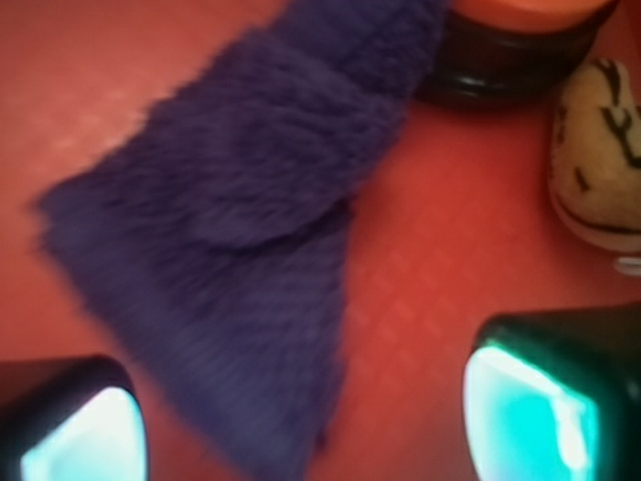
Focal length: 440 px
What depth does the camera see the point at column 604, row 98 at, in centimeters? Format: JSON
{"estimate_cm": 10.2}
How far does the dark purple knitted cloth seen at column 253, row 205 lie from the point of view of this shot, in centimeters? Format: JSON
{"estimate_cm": 8.5}
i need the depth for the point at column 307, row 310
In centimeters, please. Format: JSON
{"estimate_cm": 8.9}
